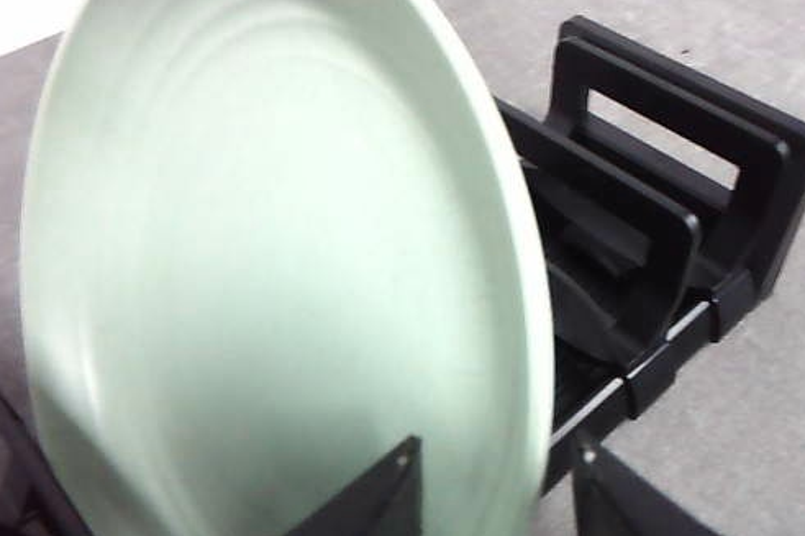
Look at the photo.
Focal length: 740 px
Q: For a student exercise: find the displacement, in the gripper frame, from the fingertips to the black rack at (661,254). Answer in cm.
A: 5.4 centimetres right, 0.2 centimetres up and 12.3 centimetres forward in the gripper frame.
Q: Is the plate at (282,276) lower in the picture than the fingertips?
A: No.
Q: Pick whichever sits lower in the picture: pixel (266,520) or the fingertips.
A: Pixel (266,520) is lower in the picture.
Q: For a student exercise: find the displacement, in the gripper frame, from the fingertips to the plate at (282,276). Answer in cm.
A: 5.5 centimetres left, 1.3 centimetres up and 6.6 centimetres forward in the gripper frame.
